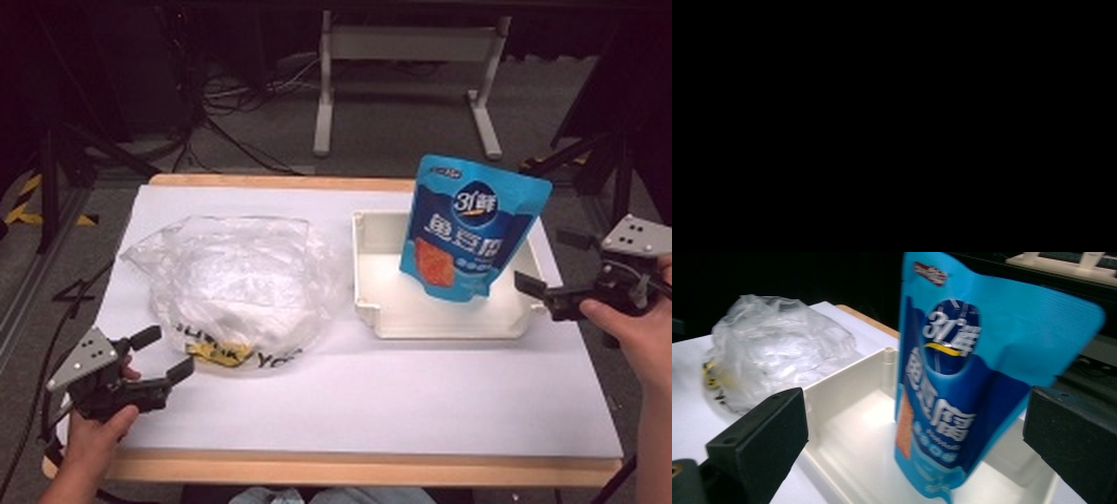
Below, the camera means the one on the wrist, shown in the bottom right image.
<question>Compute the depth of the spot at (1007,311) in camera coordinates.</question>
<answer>The depth is 5.6in.</answer>
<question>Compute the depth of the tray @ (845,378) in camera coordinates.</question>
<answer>The depth is 13.9in.</answer>
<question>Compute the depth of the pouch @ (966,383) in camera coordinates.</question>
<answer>The depth is 7.0in.</answer>
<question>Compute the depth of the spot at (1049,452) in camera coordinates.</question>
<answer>The depth is 3.2in.</answer>
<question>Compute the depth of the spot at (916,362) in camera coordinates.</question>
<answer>The depth is 8.6in.</answer>
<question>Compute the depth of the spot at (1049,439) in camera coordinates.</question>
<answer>The depth is 3.1in.</answer>
